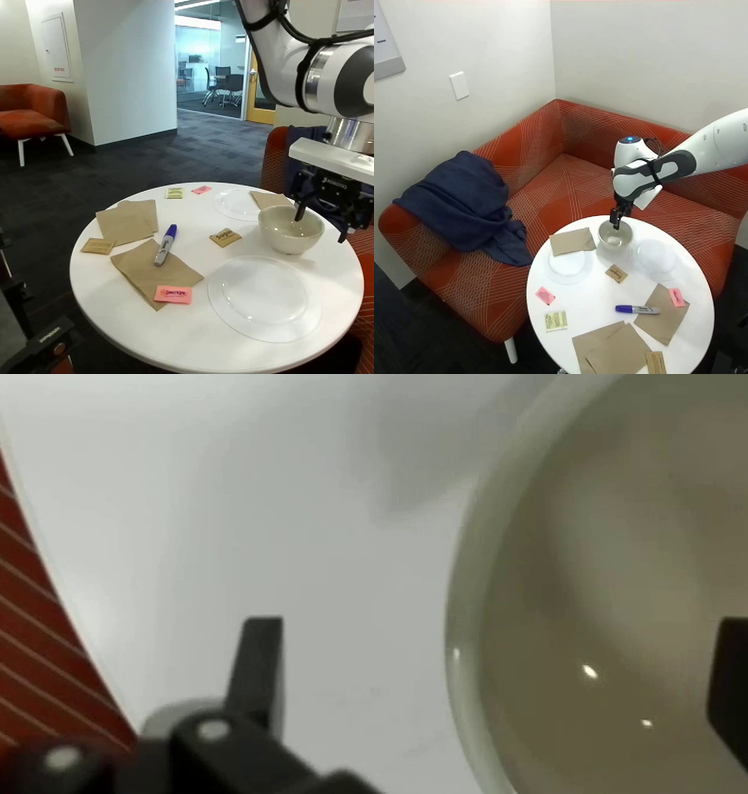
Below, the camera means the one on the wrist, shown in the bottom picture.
<question>Given the spot at pixel <620, 507> and the spot at pixel <263, 678>, return the one closer to the camera. Return JSON.</question>
<answer>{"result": "spot at pixel <263, 678>"}</answer>
<question>Camera-to-spot at pixel <292, 548> range? Measure in millimeters. A rough figure will do. Return JSON.</question>
<answer>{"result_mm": 225}</answer>
<question>distance from camera to the spot at pixel <407, 719>? Measure in millimeters. A rough figure will do. Return JSON.</question>
<answer>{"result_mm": 241}</answer>
<question>How distant is the spot at pixel <407, 719> from the spot at pixel <263, 678>? Measure in millimeters. A rough figure will do. Return JSON.</question>
<answer>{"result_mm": 114}</answer>
<question>Which of these is closer to the viewer: the spot at pixel <290, 757> or the spot at pixel <507, 632>? Return JSON.</question>
<answer>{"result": "spot at pixel <290, 757>"}</answer>
